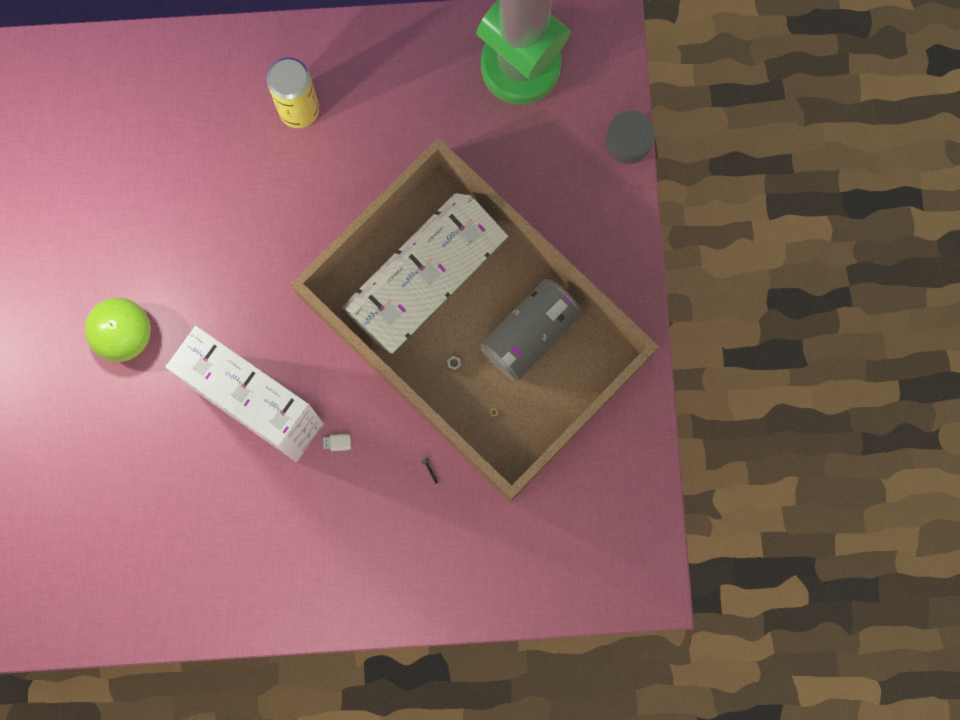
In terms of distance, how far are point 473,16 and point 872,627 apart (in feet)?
4.01

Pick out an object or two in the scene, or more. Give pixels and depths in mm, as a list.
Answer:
- box (424,271): 2111 mm
- can (293,92): 2095 mm

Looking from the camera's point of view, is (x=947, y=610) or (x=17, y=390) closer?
(x=17, y=390)

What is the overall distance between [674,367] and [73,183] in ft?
3.57

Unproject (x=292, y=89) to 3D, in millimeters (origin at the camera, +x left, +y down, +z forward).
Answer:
(229, -330, 2095)

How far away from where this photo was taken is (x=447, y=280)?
2121 mm

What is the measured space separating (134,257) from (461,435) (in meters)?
0.48

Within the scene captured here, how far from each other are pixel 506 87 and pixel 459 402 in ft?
1.34

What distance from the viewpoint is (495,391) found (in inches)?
85.52

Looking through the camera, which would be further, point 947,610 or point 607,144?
point 947,610

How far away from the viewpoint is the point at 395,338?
83.15 inches

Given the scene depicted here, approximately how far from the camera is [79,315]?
2.19 m

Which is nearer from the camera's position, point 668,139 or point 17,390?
point 17,390

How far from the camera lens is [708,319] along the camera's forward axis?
2.87 metres

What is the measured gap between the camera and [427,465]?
2154 mm

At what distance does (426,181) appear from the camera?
221.3 cm

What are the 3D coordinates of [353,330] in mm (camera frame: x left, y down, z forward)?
(161, -38, 2184)

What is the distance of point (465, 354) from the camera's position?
7.150 feet
